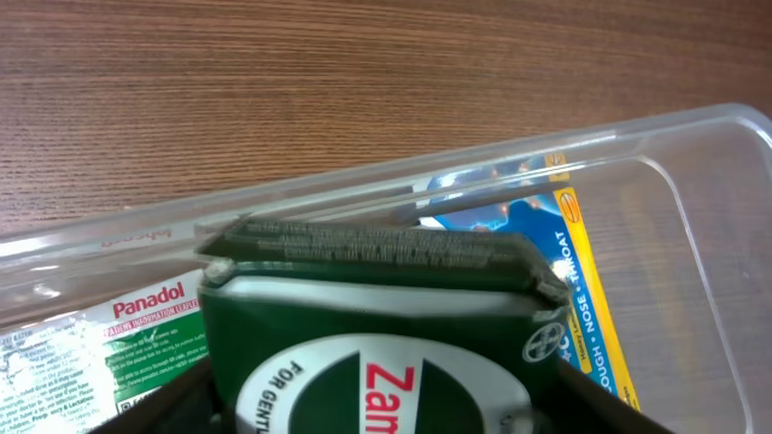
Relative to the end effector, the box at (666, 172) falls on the right.
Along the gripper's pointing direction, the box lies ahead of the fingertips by 6.3 inches.
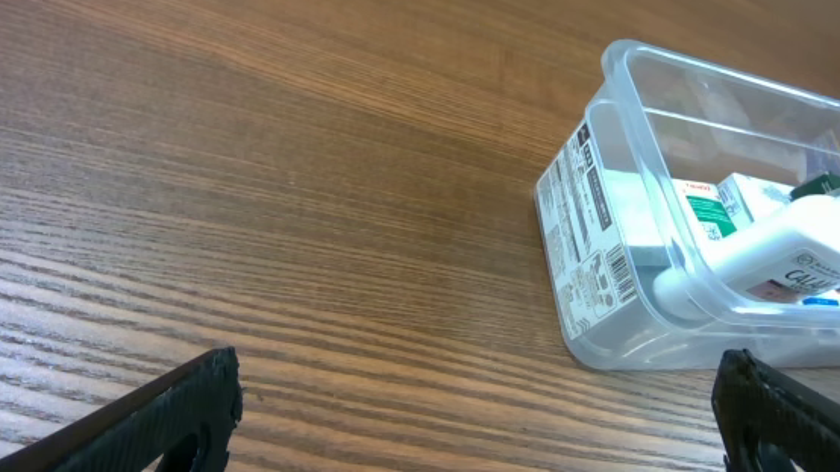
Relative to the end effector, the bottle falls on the right.
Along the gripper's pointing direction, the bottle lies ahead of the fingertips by 3.7 inches.
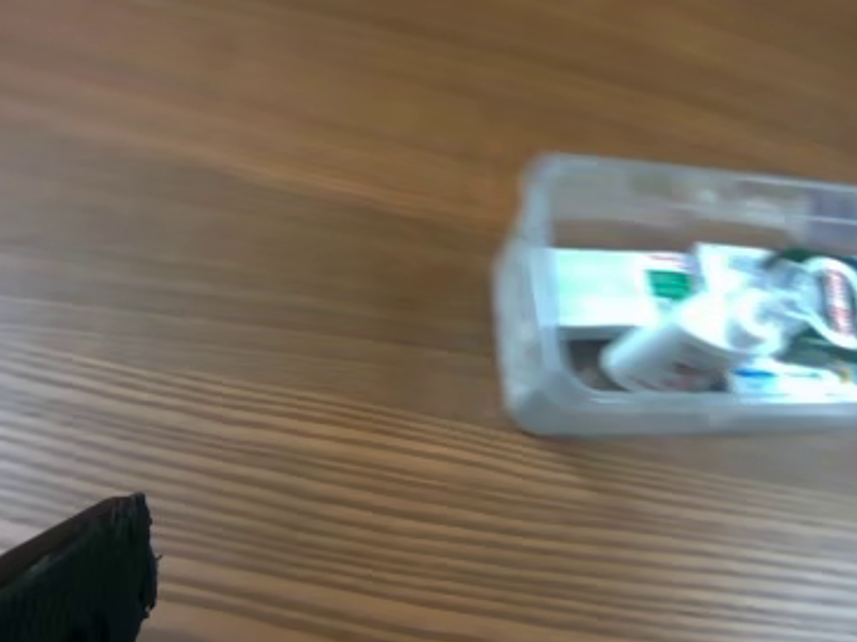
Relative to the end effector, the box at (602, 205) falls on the right.
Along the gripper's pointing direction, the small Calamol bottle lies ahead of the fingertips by 10.0 inches.
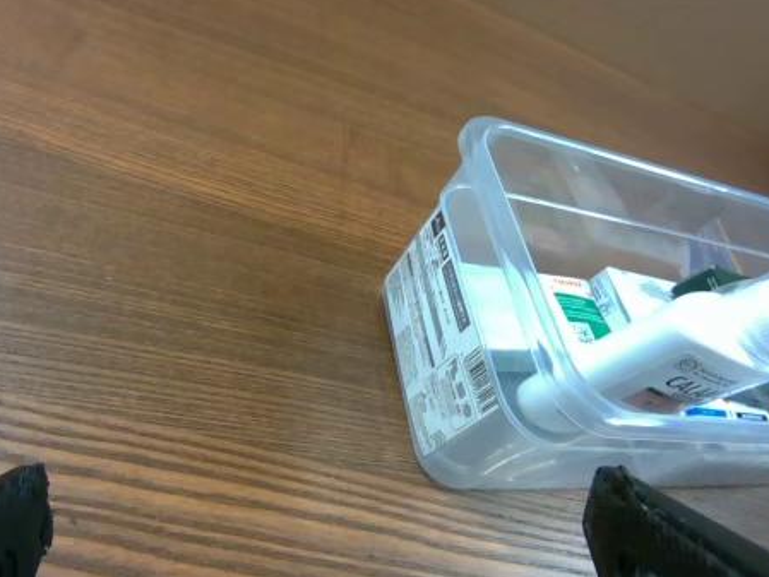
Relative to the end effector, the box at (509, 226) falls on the right.
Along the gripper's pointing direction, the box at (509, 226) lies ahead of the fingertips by 4.2 inches.
